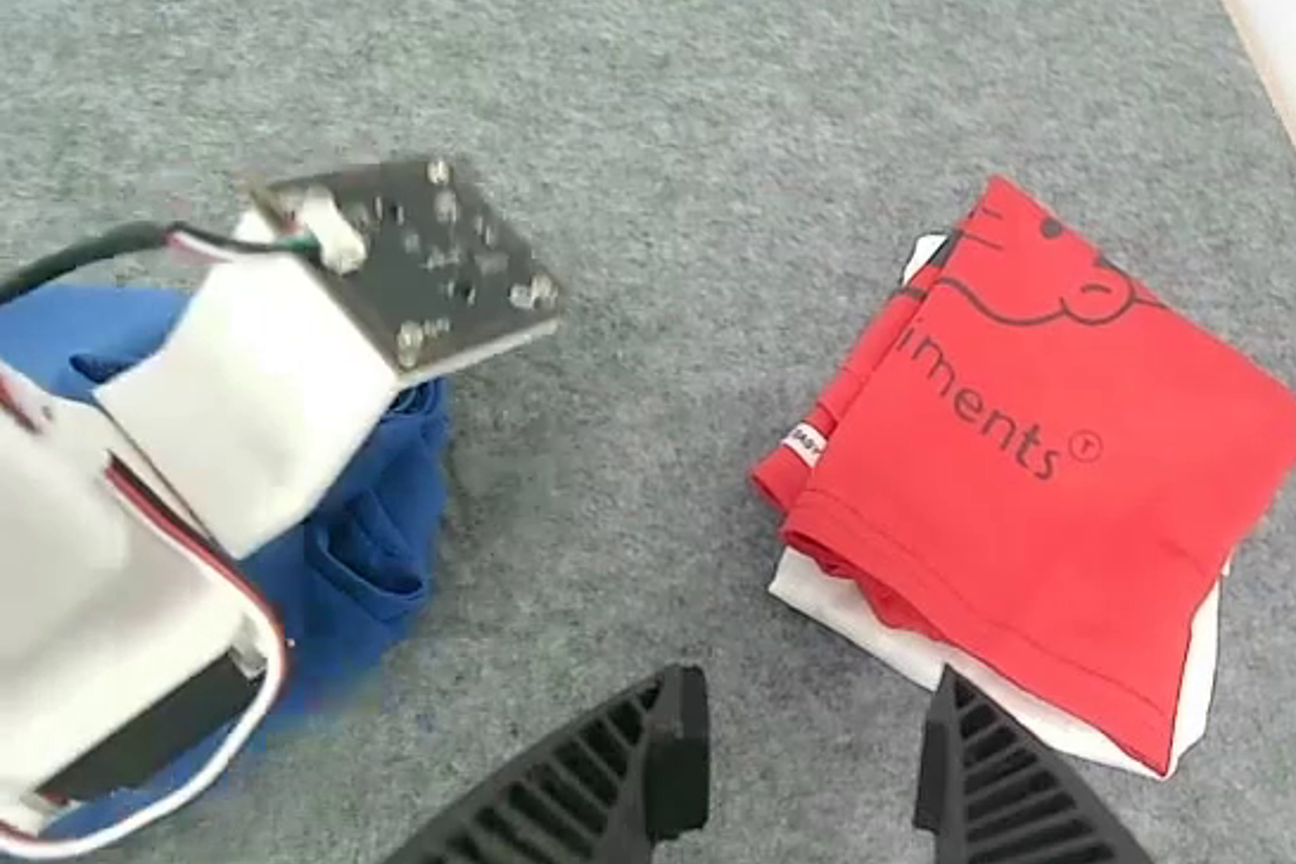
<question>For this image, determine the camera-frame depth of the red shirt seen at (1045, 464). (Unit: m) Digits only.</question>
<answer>0.370</answer>
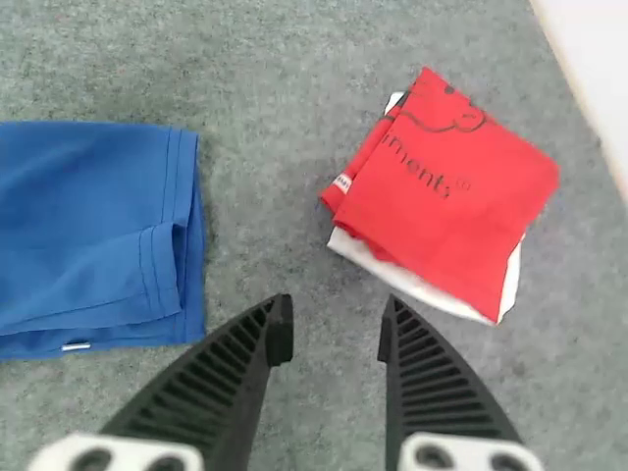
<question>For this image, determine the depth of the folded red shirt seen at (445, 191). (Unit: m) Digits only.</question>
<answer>0.356</answer>
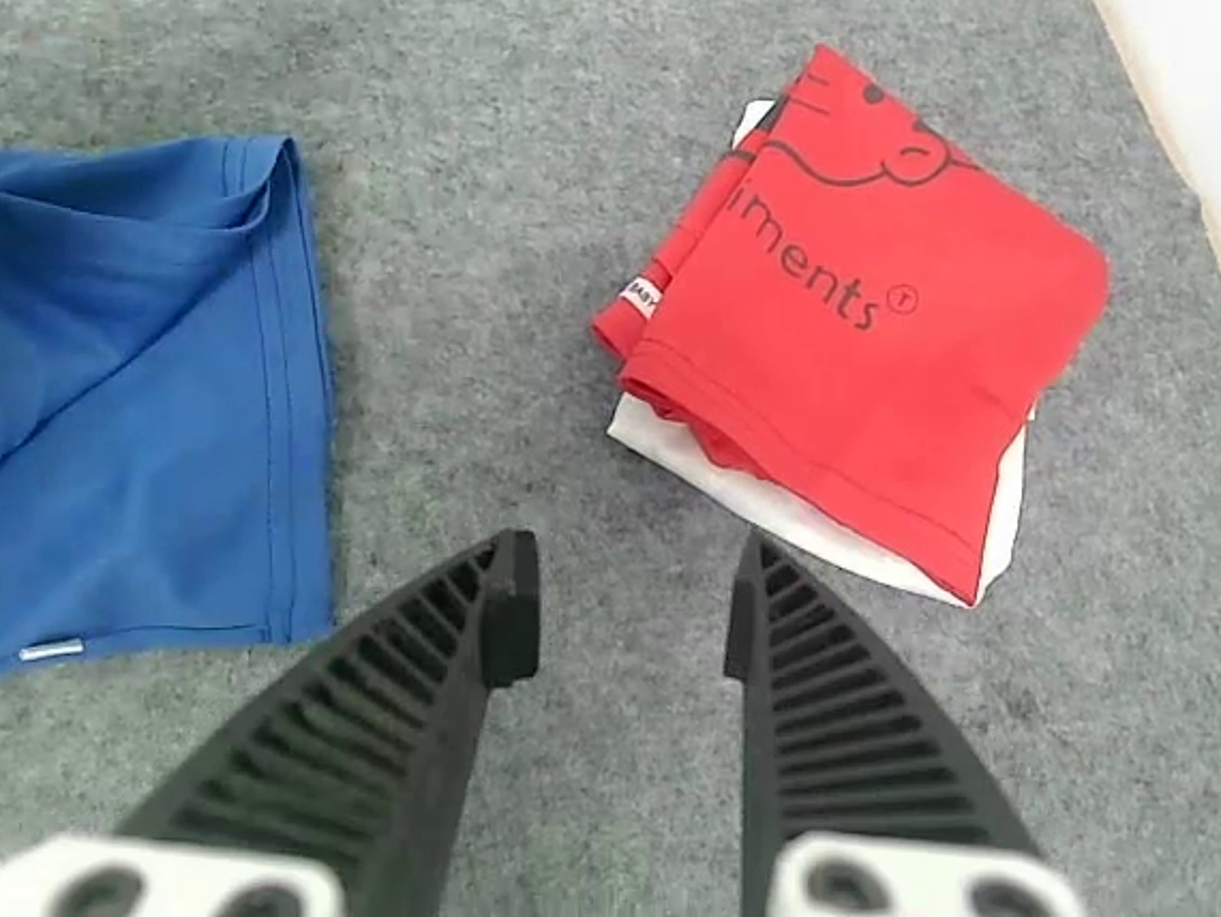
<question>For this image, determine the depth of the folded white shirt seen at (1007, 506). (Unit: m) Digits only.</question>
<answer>0.376</answer>
